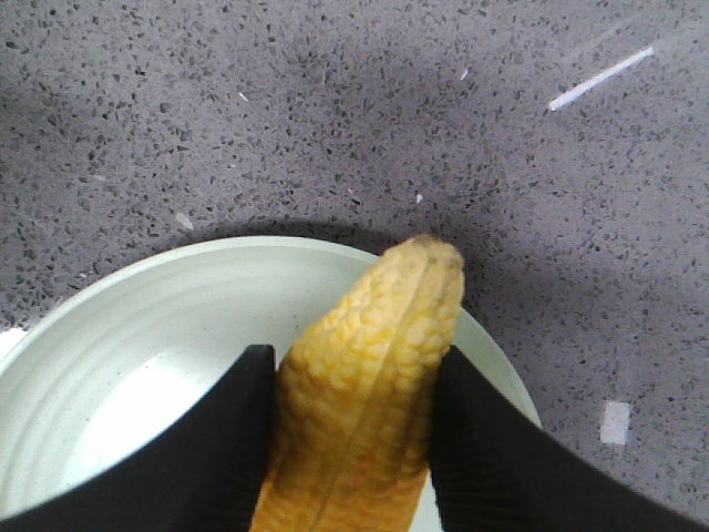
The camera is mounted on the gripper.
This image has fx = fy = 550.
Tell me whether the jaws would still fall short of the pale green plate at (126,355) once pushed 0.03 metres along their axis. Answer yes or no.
yes
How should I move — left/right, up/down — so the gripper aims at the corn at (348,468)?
0.002 metres to the left and 0.005 metres down
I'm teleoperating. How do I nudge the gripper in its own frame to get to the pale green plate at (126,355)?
0.077 metres to the left, 0.030 metres down and 0.061 metres forward
